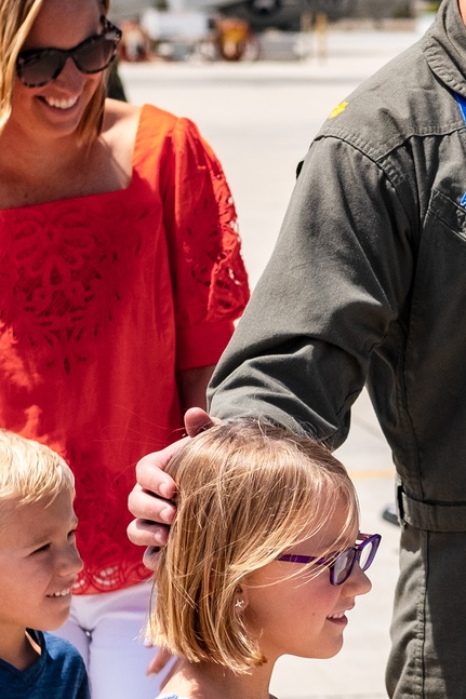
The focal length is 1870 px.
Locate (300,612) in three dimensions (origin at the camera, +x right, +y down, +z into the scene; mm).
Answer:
(68, 268, 1895)

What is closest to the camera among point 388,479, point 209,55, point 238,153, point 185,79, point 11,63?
point 11,63

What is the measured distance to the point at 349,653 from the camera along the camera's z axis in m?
6.05

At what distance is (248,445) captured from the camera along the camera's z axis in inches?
75.6

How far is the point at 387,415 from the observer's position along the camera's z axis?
7.96 feet

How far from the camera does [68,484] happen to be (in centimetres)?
234

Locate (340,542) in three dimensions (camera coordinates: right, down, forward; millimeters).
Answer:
(110, 199, 1912)

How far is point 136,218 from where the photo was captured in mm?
2935

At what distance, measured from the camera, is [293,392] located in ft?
7.18

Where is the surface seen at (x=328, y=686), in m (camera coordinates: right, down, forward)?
(0.29, 1.03, 5.68)

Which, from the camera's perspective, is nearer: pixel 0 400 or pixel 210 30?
pixel 0 400

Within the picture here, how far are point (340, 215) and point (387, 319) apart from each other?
0.45 ft

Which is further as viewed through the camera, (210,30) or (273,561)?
(210,30)

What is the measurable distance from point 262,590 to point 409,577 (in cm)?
55

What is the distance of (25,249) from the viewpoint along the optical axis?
114 inches

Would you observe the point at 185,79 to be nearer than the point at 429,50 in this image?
No

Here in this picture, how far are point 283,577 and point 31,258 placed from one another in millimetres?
1116

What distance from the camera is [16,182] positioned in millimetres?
2947

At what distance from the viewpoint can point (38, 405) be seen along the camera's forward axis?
2.88m

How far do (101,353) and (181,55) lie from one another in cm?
6076

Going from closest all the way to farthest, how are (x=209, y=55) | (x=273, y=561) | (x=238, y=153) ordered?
(x=273, y=561) < (x=238, y=153) < (x=209, y=55)

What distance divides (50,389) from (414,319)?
76 cm

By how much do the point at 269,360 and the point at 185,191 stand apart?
83cm
